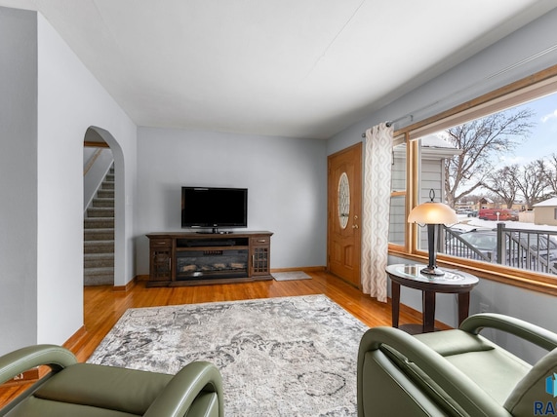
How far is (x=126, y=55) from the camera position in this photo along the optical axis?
6.90 feet

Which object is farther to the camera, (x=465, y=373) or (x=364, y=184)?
(x=364, y=184)

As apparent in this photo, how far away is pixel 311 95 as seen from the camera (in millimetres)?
2989

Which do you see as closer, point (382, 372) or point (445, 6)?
point (382, 372)

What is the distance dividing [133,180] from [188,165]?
2.92 ft

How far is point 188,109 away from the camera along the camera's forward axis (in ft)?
10.9

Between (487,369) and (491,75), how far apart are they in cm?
210

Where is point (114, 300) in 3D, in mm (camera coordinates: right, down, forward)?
(-2068, 1160, 3063)

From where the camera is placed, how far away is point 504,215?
2.20 metres

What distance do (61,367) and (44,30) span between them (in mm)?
2136

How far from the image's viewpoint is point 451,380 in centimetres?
82

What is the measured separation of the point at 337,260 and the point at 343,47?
328 centimetres

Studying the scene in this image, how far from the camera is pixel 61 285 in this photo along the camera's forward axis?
6.17 feet

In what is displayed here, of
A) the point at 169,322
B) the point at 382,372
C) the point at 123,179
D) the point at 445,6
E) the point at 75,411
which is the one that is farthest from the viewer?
the point at 123,179

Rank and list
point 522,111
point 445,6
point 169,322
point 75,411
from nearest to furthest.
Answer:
point 75,411 < point 445,6 < point 522,111 < point 169,322

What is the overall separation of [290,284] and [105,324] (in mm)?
2429

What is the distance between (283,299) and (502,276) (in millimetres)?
2140

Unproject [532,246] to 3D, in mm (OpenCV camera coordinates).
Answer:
(1914, 293, 2026)

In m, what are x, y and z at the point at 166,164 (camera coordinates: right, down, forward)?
(-1.88, -0.74, 4.11)

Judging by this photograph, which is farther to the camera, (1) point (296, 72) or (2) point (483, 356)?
(1) point (296, 72)

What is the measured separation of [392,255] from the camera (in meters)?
3.16

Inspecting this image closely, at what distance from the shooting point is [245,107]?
329 centimetres

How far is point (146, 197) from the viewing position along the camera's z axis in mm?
4034
